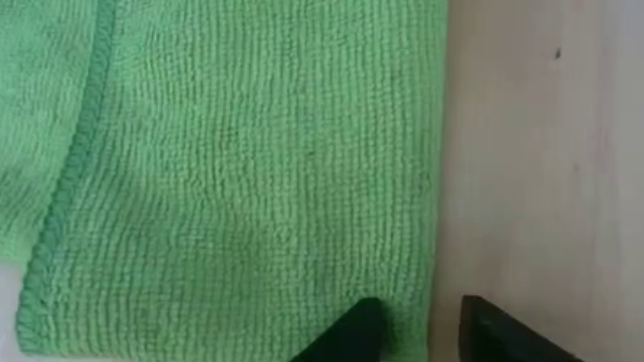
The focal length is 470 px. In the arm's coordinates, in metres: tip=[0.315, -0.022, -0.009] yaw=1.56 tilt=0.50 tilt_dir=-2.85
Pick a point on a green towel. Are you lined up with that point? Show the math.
Green towel: pixel (171, 131)
Going straight down, the gripper lands at: (413, 312)
Gap right in the picture ~ -0.060 m
Gap up in the picture ~ 0.045 m
Picture right, in the arm's axes = (cos(yaw), sin(yaw)) = (cos(1.56), sin(1.56)) = (0.011, 1.000)
Picture up, in the arm's axes = (-sin(yaw), cos(yaw)) = (-1.000, 0.011)
Move = gap right * picture right + gap up * picture up = -0.060 * (0.011, 1.000) + 0.045 * (-1.000, 0.011) = (-0.046, -0.060) m
New position = tip + move = (0.315, -0.022) + (-0.046, -0.060) = (0.269, -0.082) m
Length of the move = sqrt((-0.046)**2 + (-0.060)**2) = 0.076 m
Lined up (within 0.02 m)? 0.076 >= 0.02, so no
